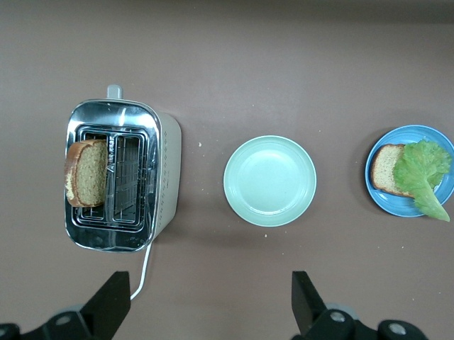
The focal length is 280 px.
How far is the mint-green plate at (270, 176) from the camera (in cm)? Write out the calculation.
Actual span ≈ 19.8 cm
Opposite edges: (223, 180), (316, 180)
Apparent span = 316 - 223 = 93 px
Distance from the camera = focal length · actual span / apparent span = 280 · 19.8 / 93 = 59.6 cm
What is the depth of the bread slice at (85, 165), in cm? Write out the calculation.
Actual span ≈ 10.1 cm
Opposite edges: (85, 140), (85, 206)
Apparent span = 206 - 140 = 66 px
Distance from the camera = focal length · actual span / apparent span = 280 · 10.1 / 66 = 42.8 cm
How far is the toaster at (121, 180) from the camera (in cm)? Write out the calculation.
Actual span ≈ 24.5 cm
Opposite edges: (119, 252), (125, 99)
Apparent span = √((125 - 119)² + (252 - 99)²) = 153 px
Distance from the camera = focal length · actual span / apparent span = 280 · 24.5 / 153 = 44.8 cm
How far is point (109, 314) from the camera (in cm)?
12.5
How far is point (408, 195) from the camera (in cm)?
58.9
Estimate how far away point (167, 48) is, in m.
0.589
